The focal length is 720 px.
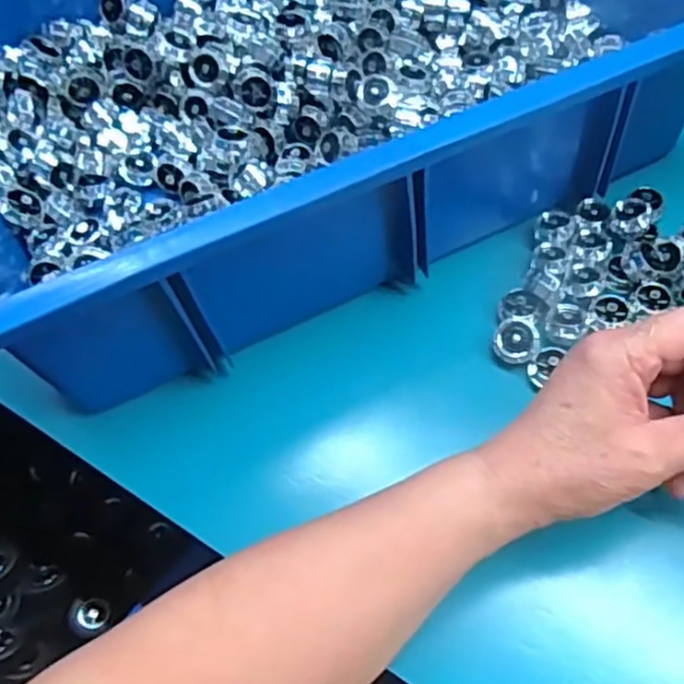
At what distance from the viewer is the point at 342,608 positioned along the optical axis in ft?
0.95

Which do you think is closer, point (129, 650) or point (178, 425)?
point (129, 650)

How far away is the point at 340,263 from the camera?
0.40 metres

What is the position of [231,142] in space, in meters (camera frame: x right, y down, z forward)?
(-0.064, -0.120, 0.451)

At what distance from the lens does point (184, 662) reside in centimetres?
27.2

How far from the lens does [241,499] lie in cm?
52.9

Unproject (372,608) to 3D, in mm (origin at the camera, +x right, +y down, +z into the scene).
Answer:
(14, 112, 294)

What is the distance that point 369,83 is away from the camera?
1.545ft

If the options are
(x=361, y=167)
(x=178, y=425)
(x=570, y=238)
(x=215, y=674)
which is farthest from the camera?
(x=178, y=425)

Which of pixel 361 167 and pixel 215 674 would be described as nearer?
pixel 215 674

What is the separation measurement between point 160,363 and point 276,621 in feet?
0.57

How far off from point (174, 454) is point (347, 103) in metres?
0.25

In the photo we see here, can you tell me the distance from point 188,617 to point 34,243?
0.28 m

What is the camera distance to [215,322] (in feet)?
1.26

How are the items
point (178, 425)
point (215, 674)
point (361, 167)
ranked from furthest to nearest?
point (178, 425) > point (361, 167) > point (215, 674)

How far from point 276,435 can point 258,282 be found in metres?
0.17

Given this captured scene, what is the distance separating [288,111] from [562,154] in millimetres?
180

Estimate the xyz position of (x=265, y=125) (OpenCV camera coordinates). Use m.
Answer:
(-0.047, -0.139, 0.481)

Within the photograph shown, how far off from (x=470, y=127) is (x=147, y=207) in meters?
0.21

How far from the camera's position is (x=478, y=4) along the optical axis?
497 mm

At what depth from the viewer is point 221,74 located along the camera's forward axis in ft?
1.59

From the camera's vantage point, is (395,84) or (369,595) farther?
(395,84)

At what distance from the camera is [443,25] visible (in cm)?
50.7
